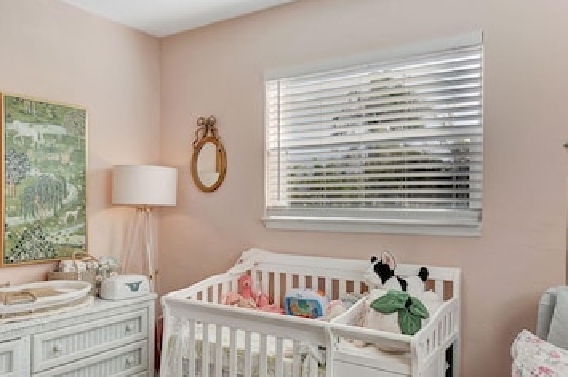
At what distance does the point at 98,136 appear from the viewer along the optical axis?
3.09 metres

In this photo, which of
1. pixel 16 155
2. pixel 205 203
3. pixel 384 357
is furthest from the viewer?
pixel 205 203

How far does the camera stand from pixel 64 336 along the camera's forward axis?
2370 millimetres

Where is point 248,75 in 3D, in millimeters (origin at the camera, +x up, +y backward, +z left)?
(738, -3022, 224)

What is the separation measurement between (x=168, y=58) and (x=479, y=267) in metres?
2.59

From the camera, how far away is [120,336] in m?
2.64

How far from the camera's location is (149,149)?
343cm

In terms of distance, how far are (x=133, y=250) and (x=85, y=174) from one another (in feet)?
2.11

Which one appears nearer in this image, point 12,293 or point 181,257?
point 12,293

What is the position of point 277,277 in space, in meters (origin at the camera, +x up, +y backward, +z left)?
(-0.54, -2.81, 0.03)

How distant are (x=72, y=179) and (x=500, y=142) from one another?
8.04 feet

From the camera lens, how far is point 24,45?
107 inches

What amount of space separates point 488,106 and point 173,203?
79.5 inches

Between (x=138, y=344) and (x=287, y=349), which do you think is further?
(x=138, y=344)

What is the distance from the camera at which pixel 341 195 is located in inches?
105

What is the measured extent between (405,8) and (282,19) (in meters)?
0.81

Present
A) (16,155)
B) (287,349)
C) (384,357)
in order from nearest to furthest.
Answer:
(384,357), (287,349), (16,155)

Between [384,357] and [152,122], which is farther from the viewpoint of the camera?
[152,122]

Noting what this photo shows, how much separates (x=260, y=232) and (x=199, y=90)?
1.12 metres

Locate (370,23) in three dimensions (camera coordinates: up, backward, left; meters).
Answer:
(0.91, -2.52, -0.48)

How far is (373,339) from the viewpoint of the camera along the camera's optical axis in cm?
179

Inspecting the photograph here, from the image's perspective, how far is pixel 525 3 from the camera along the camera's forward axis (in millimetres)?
2061

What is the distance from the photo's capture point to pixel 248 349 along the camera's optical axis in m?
2.11
